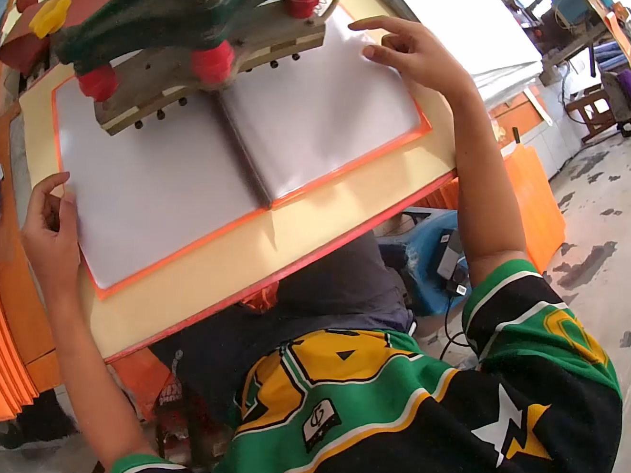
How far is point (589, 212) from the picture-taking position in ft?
2.59

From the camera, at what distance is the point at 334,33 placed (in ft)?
1.12

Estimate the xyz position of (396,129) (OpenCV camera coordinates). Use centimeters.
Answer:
(10.3, -13.4, 34.4)

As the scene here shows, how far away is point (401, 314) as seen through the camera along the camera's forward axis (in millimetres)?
507

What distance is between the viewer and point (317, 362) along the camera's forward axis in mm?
349

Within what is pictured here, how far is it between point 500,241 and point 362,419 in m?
0.28

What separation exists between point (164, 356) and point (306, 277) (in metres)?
0.38

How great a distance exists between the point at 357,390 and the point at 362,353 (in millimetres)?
74

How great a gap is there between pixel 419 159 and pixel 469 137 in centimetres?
7.6

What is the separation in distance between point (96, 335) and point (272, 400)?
0.24 meters

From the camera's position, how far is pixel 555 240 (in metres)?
0.73

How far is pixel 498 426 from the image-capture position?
154 millimetres

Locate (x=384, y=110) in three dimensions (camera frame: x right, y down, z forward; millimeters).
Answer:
(89, -160, 344)

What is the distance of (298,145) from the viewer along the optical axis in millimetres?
330

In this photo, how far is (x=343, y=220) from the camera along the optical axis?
13.51 inches

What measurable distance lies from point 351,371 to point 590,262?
0.79m

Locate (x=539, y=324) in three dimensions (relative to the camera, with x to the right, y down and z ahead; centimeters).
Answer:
(21.2, 8.8, 20.9)

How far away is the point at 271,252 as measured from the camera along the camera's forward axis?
32.4 centimetres
